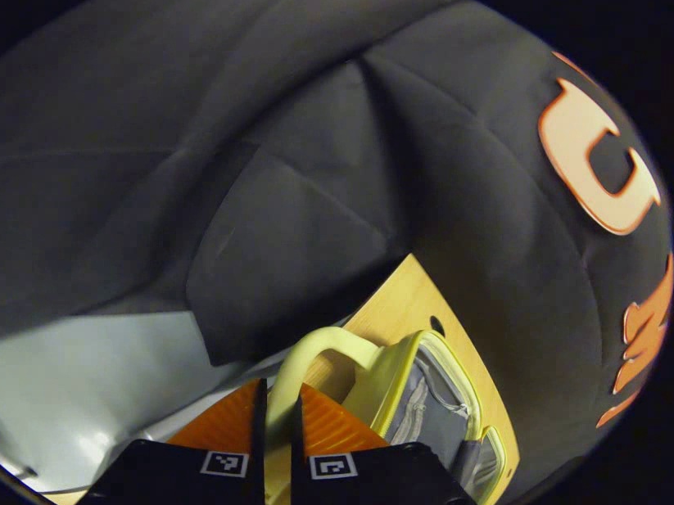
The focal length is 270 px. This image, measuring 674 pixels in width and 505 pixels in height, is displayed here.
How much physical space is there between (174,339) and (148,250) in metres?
0.363

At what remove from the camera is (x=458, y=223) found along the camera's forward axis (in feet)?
1.603

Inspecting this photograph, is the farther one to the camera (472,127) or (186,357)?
(186,357)

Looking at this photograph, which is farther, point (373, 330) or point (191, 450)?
point (373, 330)

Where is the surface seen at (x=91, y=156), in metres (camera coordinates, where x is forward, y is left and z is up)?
(0.219, 0.324, 0.168)

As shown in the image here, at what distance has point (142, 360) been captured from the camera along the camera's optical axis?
0.530 metres

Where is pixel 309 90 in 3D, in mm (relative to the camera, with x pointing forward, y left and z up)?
(407, 31, 350)

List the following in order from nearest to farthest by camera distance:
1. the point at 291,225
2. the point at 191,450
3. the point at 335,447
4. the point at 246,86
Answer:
1. the point at 191,450
2. the point at 335,447
3. the point at 246,86
4. the point at 291,225

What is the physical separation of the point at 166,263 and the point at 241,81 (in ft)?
1.665

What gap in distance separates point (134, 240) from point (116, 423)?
1.884 feet

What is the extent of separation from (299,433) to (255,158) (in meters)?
0.538

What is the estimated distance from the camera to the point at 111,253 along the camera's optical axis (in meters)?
0.384

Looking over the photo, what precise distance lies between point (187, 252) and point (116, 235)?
226 mm

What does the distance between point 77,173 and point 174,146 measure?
0.542 ft

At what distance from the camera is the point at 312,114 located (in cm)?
45.1

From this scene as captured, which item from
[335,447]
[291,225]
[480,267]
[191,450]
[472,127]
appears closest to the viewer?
[191,450]

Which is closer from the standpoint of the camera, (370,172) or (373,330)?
(373,330)

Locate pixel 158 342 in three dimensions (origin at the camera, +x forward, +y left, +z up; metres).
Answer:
(0.598, 0.517, -0.302)

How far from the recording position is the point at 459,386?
0.811 ft

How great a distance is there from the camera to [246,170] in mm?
511

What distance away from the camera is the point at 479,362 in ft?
1.743

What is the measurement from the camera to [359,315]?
13.06 inches

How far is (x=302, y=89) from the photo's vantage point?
1.300 feet
